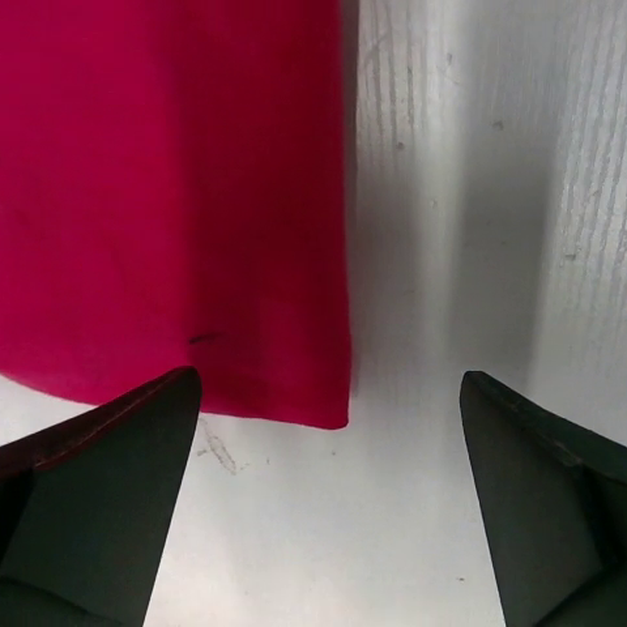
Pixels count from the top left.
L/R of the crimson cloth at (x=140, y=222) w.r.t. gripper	Left.
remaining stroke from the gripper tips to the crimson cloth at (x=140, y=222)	3.4 cm.
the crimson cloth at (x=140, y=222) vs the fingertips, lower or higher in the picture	Higher.
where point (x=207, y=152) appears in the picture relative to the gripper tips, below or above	Above.
